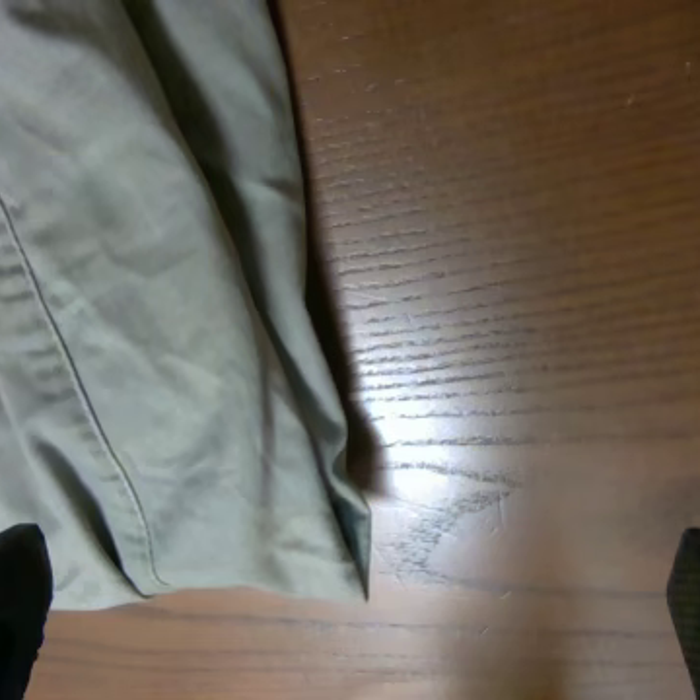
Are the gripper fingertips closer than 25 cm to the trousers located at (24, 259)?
yes
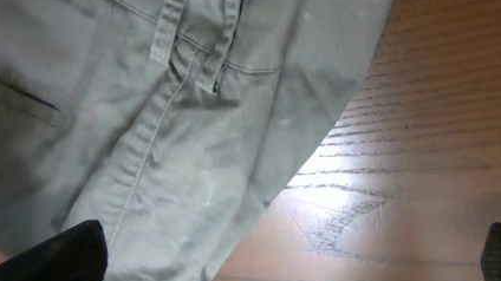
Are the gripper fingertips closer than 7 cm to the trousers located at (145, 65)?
no
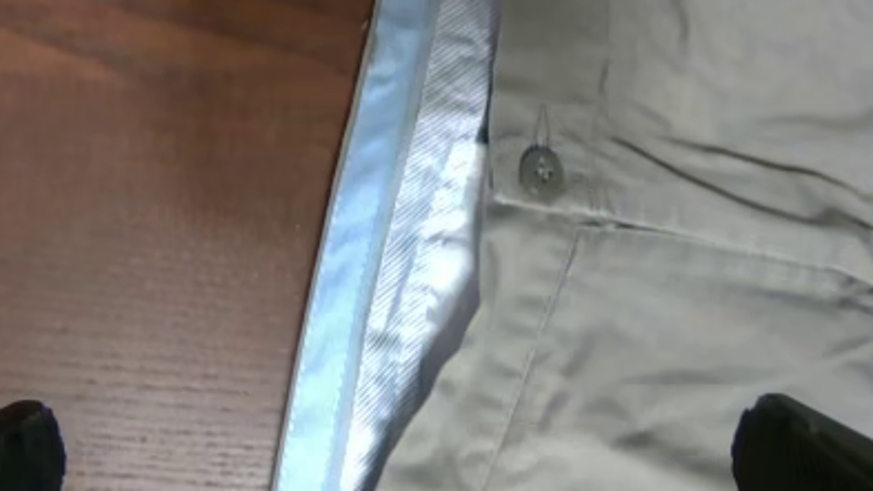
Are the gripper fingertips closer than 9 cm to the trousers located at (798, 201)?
no
